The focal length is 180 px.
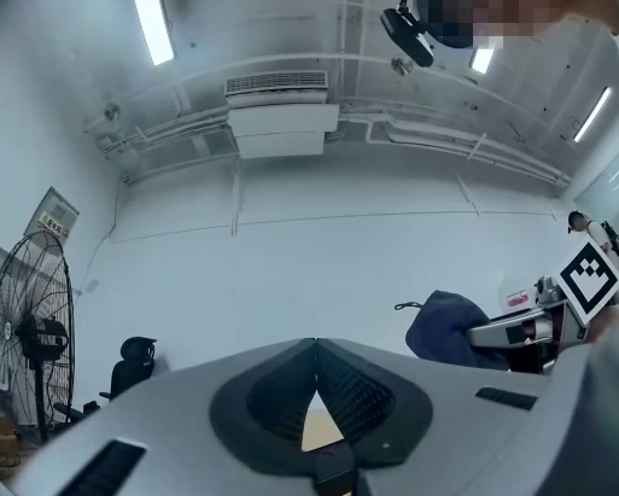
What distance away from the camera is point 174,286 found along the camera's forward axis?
135.5cm

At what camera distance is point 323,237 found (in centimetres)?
153.7

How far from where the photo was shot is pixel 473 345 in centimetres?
16.7

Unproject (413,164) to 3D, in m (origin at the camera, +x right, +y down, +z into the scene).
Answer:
(1.332, -1.086, 2.022)

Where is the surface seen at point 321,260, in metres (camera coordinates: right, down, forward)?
(0.095, 0.096, 1.438)

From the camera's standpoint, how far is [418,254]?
143.5 centimetres

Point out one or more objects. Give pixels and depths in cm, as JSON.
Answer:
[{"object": "cloth", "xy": [449, 326], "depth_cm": 18.2}]

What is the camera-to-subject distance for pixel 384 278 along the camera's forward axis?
134.8 centimetres

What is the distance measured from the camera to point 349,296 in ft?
4.24

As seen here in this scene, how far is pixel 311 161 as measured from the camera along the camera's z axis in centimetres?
204.4

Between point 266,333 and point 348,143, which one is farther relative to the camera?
point 348,143

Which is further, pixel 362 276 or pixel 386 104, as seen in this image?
pixel 386 104

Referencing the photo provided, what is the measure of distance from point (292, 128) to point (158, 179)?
1983 mm

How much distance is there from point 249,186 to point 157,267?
1221 mm

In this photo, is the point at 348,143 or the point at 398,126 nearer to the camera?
the point at 398,126

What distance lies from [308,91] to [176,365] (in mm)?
2469

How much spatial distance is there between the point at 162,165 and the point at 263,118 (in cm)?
168.0

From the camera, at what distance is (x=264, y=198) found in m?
1.77
